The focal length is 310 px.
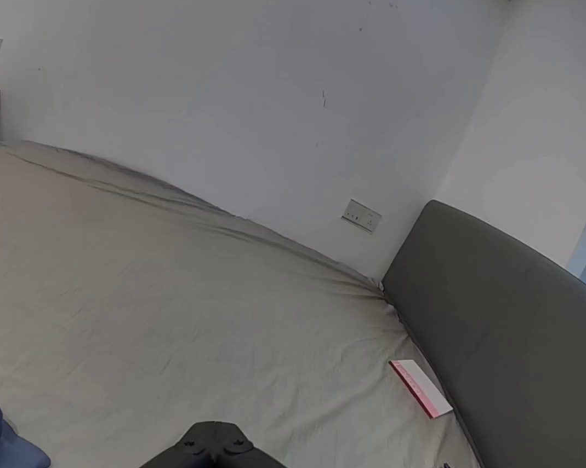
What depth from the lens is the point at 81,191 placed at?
0.868 m

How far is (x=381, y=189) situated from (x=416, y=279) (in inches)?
17.54

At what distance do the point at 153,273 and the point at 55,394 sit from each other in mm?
392

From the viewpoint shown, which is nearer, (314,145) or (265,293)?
(265,293)

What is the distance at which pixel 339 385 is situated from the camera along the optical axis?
0.607 metres

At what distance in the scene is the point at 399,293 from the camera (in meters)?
1.323

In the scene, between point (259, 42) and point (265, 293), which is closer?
point (265, 293)

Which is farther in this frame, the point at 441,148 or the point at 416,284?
the point at 441,148

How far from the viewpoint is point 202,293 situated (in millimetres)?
672

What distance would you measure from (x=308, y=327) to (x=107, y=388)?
0.538 metres

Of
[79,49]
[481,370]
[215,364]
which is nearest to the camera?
[215,364]

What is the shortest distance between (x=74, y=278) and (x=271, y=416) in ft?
1.483

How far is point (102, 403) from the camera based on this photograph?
0.987 ft

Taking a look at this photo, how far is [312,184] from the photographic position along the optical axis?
1.414 metres

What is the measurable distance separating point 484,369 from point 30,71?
223.0cm

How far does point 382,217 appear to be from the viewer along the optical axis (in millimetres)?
1485

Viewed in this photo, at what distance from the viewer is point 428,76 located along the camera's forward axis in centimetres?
131.6

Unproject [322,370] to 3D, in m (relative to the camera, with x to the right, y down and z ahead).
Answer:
(0.073, 0.289, 0.627)

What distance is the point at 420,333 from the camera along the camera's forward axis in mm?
1072

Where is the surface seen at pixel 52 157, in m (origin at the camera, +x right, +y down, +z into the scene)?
(-0.998, -0.389, 1.049)

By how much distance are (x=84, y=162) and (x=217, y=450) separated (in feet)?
4.754

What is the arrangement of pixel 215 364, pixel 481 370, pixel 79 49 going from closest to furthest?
pixel 215 364 < pixel 481 370 < pixel 79 49

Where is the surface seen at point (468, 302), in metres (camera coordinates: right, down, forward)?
(0.590, 0.193, 0.928)
